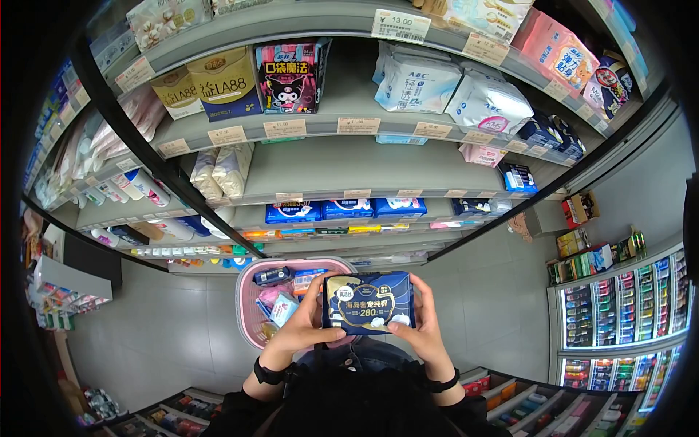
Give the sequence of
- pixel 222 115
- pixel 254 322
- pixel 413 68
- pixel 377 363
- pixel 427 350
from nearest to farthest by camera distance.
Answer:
1. pixel 413 68
2. pixel 222 115
3. pixel 427 350
4. pixel 377 363
5. pixel 254 322

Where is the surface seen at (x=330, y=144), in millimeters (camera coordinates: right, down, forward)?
(-74, -198, 499)

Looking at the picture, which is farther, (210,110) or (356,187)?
(356,187)

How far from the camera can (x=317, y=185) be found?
0.449 m

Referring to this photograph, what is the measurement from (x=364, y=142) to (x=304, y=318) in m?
0.410

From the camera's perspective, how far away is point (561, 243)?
1686mm

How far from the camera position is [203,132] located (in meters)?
0.277

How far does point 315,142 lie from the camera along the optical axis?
497 mm

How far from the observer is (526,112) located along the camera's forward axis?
0.766 feet

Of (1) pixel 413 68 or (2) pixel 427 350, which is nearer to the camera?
(1) pixel 413 68

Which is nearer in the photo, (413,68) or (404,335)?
(413,68)

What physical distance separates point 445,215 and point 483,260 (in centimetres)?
110.2

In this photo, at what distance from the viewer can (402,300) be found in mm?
320

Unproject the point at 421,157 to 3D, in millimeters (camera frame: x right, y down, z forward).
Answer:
(146, -175, 517)

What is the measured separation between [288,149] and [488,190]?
50.4 centimetres

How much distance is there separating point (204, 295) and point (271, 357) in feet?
4.326

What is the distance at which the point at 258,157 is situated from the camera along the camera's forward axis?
1.510 feet

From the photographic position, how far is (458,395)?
308 mm

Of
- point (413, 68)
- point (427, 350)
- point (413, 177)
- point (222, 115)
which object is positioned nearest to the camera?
point (413, 68)

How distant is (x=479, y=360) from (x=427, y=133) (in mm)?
1753

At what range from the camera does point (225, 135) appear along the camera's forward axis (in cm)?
24.5

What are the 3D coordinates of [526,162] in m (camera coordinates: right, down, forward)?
(0.532, -0.214, 0.557)

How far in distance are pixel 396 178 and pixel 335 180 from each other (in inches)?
5.42
